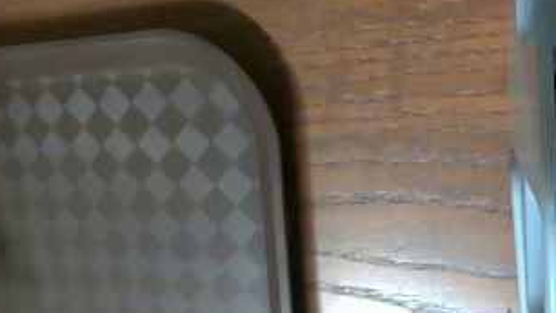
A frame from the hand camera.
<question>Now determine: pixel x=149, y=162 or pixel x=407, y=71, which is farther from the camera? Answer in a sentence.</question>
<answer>Pixel x=149, y=162, it's more distant.</answer>
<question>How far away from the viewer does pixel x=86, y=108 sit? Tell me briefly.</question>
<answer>Somewhere near 25.9 cm.</answer>
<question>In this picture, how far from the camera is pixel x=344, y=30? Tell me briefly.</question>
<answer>Depth: 21.5 cm.</answer>
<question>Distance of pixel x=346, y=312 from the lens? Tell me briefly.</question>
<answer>About 23.2 cm from the camera.</answer>
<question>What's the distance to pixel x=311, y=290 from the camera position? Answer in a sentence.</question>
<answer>The camera is 23.6 cm from pixel x=311, y=290.</answer>
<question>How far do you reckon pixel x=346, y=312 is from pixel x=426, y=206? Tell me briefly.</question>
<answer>5.4 cm or so.</answer>
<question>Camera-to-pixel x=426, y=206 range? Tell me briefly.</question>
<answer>21.4 cm, roughly.</answer>
